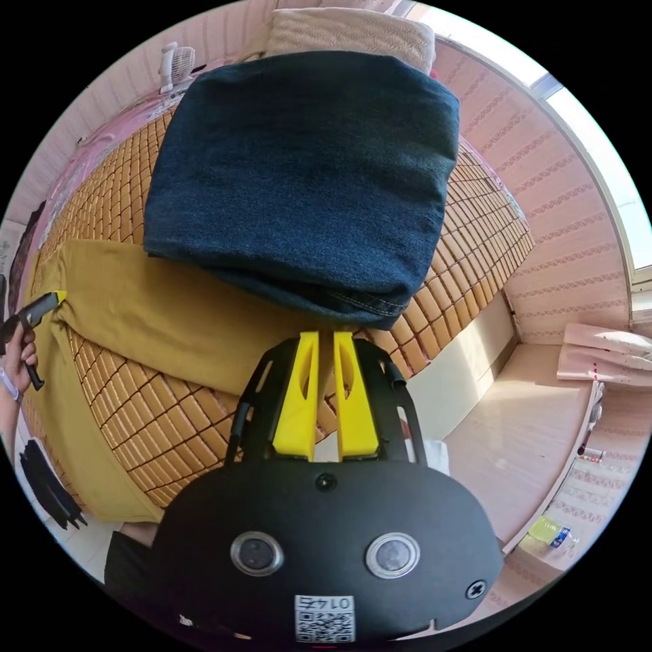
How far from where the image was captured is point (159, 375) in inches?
6.82

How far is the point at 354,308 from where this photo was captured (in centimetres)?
16.2

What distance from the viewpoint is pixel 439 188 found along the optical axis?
13.4 cm

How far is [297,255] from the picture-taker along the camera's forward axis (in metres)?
0.134

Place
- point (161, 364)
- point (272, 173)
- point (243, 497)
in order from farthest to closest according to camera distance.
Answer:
point (161, 364) → point (272, 173) → point (243, 497)

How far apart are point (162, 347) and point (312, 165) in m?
0.242

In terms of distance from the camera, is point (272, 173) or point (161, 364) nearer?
point (272, 173)

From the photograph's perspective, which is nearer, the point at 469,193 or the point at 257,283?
the point at 257,283

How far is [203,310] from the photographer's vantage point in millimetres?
181

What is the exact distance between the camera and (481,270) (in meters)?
0.239

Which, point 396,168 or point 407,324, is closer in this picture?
point 396,168

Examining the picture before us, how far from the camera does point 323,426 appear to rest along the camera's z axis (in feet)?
0.632

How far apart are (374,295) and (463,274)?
0.187 meters

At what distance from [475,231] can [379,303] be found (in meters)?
0.278

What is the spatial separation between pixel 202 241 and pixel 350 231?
0.122m

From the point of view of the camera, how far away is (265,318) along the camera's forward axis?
0.624ft

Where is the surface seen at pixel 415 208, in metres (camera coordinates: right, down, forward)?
(0.085, -0.117, 0.145)

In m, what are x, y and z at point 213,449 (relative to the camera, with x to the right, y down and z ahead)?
(-0.133, 0.137, 0.179)

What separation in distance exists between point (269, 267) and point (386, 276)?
9.2cm

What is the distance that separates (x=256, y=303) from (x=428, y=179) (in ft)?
0.697

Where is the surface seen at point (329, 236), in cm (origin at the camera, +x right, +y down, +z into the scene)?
(0.3, -7.8, 14.2)

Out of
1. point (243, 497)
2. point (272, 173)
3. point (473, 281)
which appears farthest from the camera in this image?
point (473, 281)

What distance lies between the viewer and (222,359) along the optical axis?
0.602 ft
